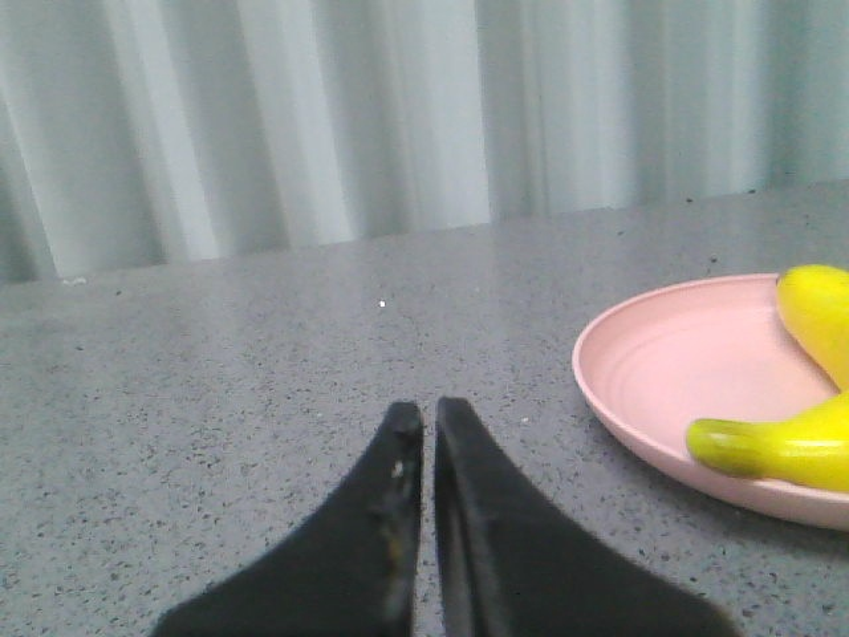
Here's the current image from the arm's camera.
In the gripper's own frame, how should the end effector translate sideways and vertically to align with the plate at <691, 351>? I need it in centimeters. 14.9 right, 8.4 down
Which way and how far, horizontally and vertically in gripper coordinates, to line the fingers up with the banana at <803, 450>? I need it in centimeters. 12.1 right, 4.8 down
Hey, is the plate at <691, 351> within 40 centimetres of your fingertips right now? Yep
